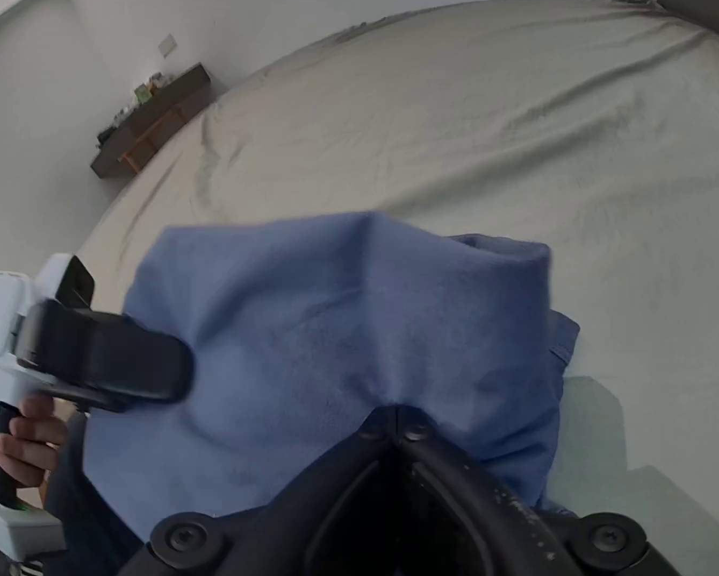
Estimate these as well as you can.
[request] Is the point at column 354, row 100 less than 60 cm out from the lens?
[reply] yes
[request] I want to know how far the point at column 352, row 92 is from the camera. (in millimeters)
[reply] about 371 mm
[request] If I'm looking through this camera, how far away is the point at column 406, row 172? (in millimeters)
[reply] about 207 mm
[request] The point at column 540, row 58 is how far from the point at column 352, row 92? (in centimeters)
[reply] about 25.7 cm
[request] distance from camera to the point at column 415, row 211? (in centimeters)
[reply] about 18.2 cm
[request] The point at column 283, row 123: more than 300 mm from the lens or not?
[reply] yes
